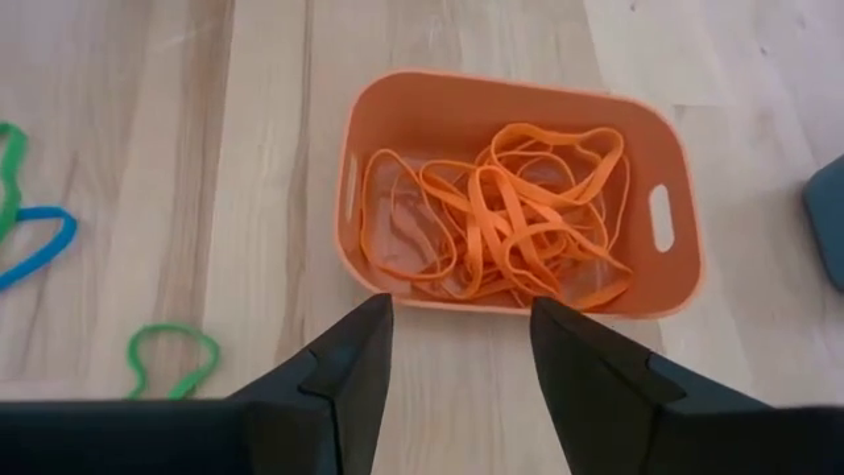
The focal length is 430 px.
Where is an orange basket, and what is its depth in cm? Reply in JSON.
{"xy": [394, 98], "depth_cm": 19.8}
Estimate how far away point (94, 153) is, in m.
0.22
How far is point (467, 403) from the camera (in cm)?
20.5
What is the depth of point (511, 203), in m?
0.20
